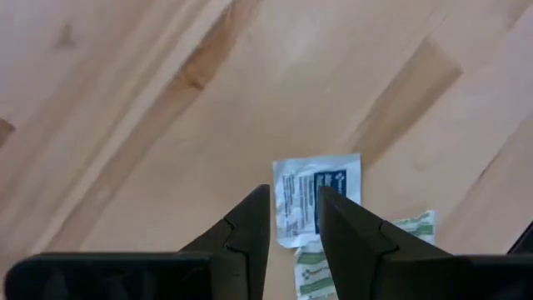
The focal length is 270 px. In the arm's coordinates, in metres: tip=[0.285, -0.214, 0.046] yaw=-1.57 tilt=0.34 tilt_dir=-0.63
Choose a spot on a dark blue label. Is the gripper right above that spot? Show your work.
Dark blue label: at (331, 179)
Going straight down, the gripper lands at: (271, 181)
Gap right in the picture ~ 0.036 m
Gap up in the picture ~ 0.000 m
Picture right, in the arm's axes = (cos(yaw), sin(yaw)) = (cos(-1.57), sin(-1.57)) = (0.001, -1.000)
Picture up, in the arm's axes = (-sin(yaw), cos(yaw)) = (1.000, 0.001)
Move = gap right * picture right + gap up * picture up = 0.036 * (0.001, -1.000) + 0.000 * (1.000, 0.001) = (0.000, -0.036) m
Goal = tip + move = (0.285, -0.214) + (0.000, -0.036) = (0.285, -0.250) m
Length of the move = sqrt(0.000**2 + (-0.036)**2) = 0.036 m
Lined up (within 0.02 m)? 0.036 >= 0.02, so no
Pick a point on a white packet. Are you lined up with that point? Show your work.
White packet: at (302, 174)
Going straight down, the gripper lands at: (271, 181)
Gap right in the picture ~ 0.018 m
Gap up in the picture ~ 0.004 m
Picture right, in the arm's axes = (cos(yaw), sin(yaw)) = (cos(-1.57), sin(-1.57)) = (0.001, -1.000)
Picture up, in the arm's axes = (-sin(yaw), cos(yaw)) = (1.000, 0.001)
Move = gap right * picture right + gap up * picture up = 0.018 * (0.001, -1.000) + 0.004 * (1.000, 0.001) = (0.004, -0.018) m
Goal = tip + move = (0.285, -0.214) + (0.004, -0.018) = (0.289, -0.232) m
Length of the move = sqrt(0.004**2 + (-0.018)**2) = 0.018 m
Lined up (within 0.02 m)? 0.018 < 0.02, so yes
